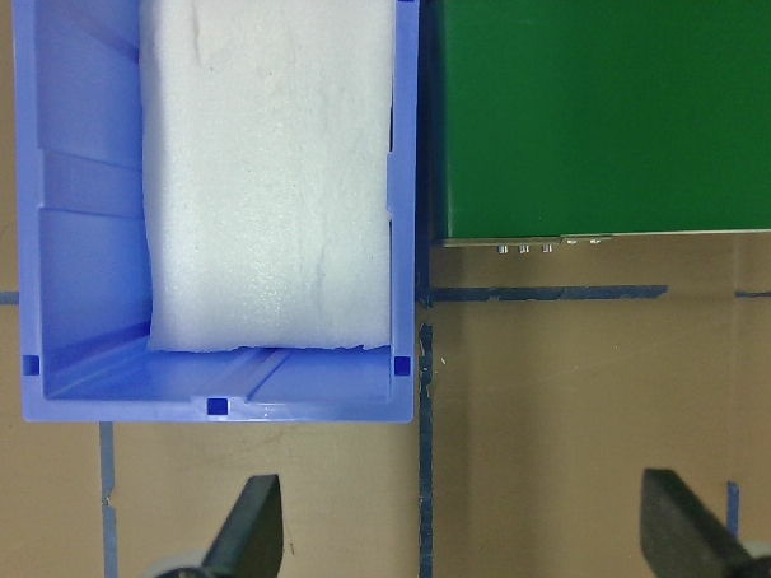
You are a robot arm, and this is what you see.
[INFO] the foam located at <267, 65> up/down offset (gripper frame): Up by 17.1 centimeters.
[INFO] the foam located at <267, 65> left-right offset: Left by 11.1 centimeters.
[INFO] the foam located at <267, 65> observed depth: 40.1 centimeters.
